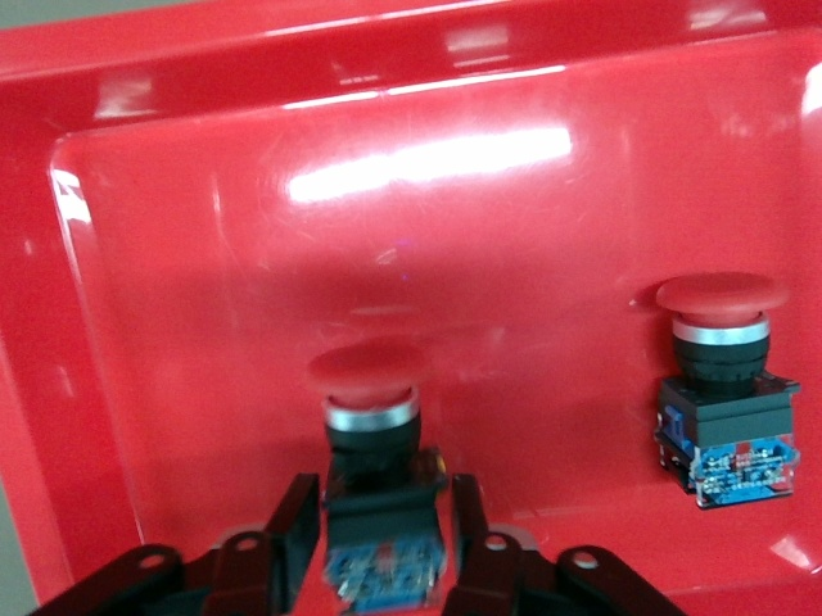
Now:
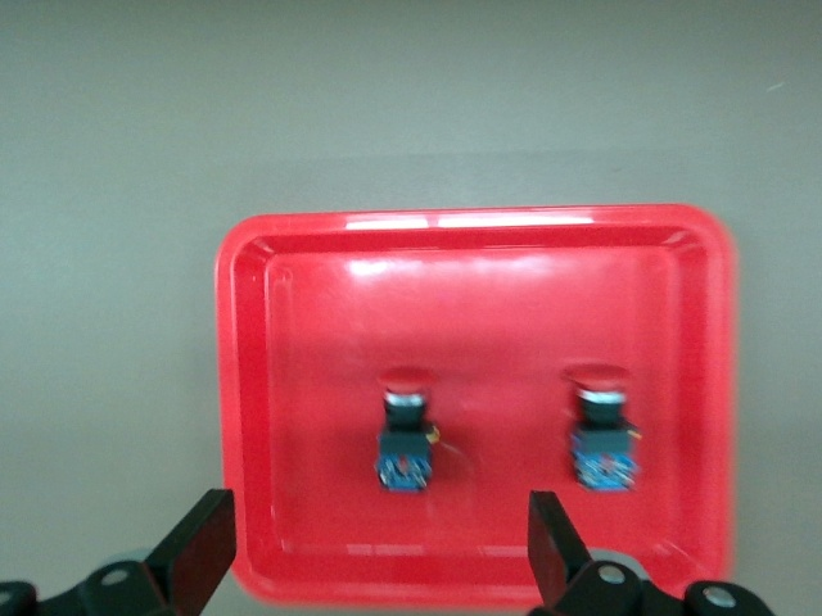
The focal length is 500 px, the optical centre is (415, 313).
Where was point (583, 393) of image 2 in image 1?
[689, 331]
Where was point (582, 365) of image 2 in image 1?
[675, 277]
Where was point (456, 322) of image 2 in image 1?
[432, 222]
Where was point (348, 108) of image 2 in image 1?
out of view
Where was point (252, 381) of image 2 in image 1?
[57, 375]
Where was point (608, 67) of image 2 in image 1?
out of view
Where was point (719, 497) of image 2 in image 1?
out of view
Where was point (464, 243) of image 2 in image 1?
[431, 57]
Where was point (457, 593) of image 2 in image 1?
out of view
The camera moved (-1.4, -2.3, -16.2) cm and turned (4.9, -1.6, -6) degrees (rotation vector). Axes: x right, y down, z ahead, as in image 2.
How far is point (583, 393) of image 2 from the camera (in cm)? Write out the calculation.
In image 1: (689, 331)
Lens distortion: small
Without the rotation = (689, 331) rotated by (-4.9, 1.6, 6) degrees = (704, 405)
Disparity in x = 704 - 583 = 121 px
Pixels from centre = 704 - 415 = 289 px
Depth = (focal length * move right - pixels from centre * move ahead) / disparity = (500 * (-1.4) - 289 * (-16.2)) / 121 = (-700 - (-4681.8)) / 121 = 3981.8 / 121 = 32.9 cm
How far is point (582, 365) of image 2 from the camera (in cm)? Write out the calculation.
In image 1: (675, 277)
Lens distortion: small
Without the rotation = (675, 277) rotated by (-4.9, 1.6, 6) degrees = (693, 348)
Disparity in x = 693 - 582 = 111 px
Pixels from centre = 693 - 415 = 278 px
Depth = (focal length * move right - pixels from centre * move ahead) / disparity = (500 * (-1.4) - 278 * (-16.2)) / 111 = (-700 - (-4503.6)) / 111 = 3803.6 / 111 = 34.3 cm
